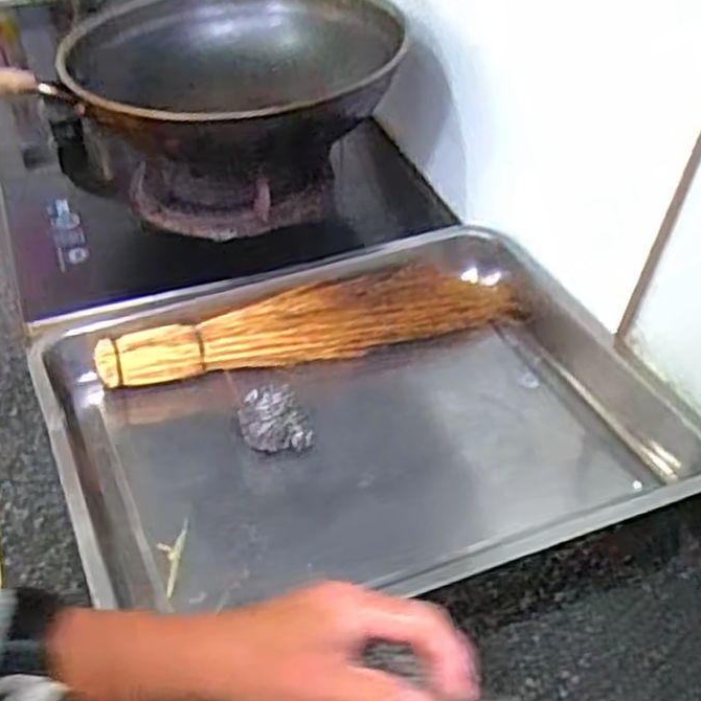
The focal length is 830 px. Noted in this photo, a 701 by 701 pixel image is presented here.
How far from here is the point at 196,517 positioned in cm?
60.0

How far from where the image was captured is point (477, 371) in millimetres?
735

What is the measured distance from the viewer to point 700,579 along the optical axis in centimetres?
57.8

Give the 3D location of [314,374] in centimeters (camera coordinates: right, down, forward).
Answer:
(-3.3, 2.2, 71.6)

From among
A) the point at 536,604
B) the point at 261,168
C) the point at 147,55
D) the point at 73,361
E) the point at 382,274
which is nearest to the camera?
the point at 536,604

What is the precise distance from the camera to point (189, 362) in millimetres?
691

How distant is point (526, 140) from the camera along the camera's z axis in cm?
94.7

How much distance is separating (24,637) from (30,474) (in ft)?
1.016

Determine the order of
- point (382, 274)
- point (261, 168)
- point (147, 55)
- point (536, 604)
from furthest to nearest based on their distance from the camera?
1. point (147, 55)
2. point (261, 168)
3. point (382, 274)
4. point (536, 604)

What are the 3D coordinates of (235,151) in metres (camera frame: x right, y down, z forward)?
(-0.113, -0.188, 0.821)

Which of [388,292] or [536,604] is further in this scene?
[388,292]

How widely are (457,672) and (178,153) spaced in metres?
0.614

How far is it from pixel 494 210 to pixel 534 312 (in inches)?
8.25

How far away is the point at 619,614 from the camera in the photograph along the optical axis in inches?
21.85

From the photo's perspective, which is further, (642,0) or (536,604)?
(642,0)

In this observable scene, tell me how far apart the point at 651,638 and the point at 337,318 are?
1.133ft

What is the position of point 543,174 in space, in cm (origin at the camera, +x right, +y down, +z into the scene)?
(19.9, -18.1, 95.1)

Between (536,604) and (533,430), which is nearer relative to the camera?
(536,604)

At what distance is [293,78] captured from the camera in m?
0.955

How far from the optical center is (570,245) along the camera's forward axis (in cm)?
96.2

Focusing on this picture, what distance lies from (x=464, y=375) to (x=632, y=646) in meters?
0.268

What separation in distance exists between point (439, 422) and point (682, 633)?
0.233 metres

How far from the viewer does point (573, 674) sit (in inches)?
20.49
